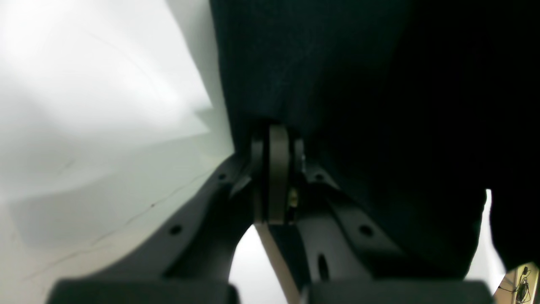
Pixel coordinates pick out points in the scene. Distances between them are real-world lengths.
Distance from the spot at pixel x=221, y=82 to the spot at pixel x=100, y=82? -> Roughly 0.044 metres in a straight line.
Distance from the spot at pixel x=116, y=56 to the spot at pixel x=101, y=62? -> Roughly 0.005 metres in a straight line.
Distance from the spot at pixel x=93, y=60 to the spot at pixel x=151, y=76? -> Roughly 0.018 metres in a straight line.
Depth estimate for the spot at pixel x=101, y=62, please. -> Roughly 0.080 metres.
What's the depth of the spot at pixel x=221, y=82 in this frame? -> I'd estimate 0.101 metres.
